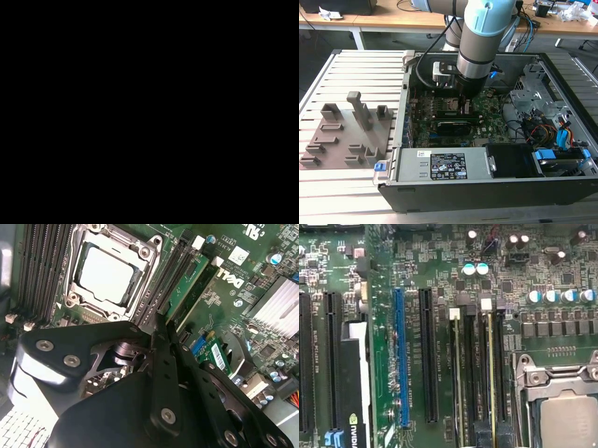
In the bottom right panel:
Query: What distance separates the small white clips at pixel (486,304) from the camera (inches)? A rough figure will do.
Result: 7in.
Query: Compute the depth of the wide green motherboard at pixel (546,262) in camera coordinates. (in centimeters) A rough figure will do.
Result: 20cm.
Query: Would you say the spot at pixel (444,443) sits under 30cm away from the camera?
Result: Yes.
